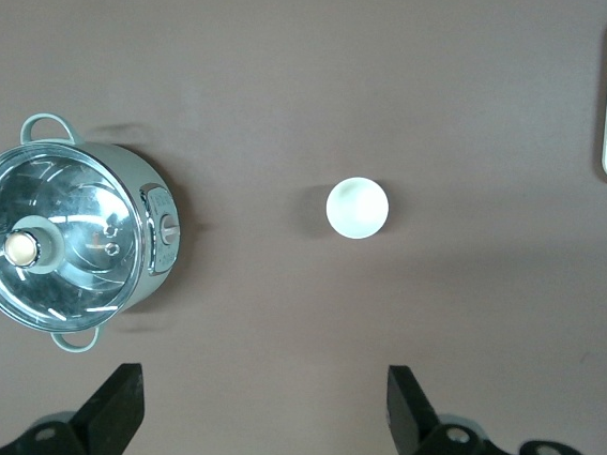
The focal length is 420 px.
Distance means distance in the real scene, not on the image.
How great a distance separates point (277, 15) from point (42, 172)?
378mm

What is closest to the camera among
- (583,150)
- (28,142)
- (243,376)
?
(28,142)

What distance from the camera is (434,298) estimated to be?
617 mm

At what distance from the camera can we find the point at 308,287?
628 mm

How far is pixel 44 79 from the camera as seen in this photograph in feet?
2.00

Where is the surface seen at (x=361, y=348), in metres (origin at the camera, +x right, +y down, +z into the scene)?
(0.088, 0.185, 0.636)

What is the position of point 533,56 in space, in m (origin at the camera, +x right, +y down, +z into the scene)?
(0.307, -0.228, 0.560)

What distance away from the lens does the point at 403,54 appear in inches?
22.48

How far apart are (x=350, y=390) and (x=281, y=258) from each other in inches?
9.25

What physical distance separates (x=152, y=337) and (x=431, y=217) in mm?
472

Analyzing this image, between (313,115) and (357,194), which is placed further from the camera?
(313,115)

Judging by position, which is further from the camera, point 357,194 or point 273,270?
point 273,270

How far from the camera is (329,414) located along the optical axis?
656 millimetres

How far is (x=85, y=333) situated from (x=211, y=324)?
0.698ft

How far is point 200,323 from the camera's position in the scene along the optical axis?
2.131 feet

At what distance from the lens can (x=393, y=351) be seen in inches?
24.91

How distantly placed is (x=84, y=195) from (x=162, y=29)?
26.1cm

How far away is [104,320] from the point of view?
1.696 feet

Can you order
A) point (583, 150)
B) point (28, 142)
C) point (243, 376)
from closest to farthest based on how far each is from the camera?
point (28, 142)
point (583, 150)
point (243, 376)

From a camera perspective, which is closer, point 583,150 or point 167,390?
point 583,150

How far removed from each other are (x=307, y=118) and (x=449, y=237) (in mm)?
265

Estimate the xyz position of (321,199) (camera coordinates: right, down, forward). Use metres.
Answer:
(0.026, -0.041, 0.608)

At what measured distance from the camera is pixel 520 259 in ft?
1.97
